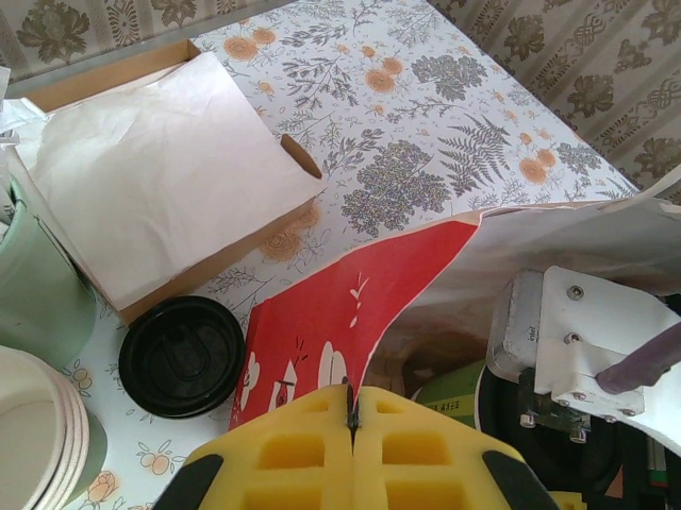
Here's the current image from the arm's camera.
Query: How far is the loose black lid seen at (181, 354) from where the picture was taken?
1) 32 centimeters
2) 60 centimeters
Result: 1)
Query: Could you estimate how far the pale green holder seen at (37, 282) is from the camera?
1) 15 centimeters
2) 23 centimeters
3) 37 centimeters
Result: 2)
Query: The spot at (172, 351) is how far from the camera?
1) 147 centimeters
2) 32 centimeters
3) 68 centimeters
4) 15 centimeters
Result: 2)
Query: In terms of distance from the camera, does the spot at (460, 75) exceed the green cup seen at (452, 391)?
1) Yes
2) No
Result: 1)
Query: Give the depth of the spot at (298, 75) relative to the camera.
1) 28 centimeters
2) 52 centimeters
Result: 2)
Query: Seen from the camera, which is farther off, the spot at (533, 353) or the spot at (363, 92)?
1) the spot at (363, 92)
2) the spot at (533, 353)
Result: 1)
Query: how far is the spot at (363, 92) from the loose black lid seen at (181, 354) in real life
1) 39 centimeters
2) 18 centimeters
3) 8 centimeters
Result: 1)
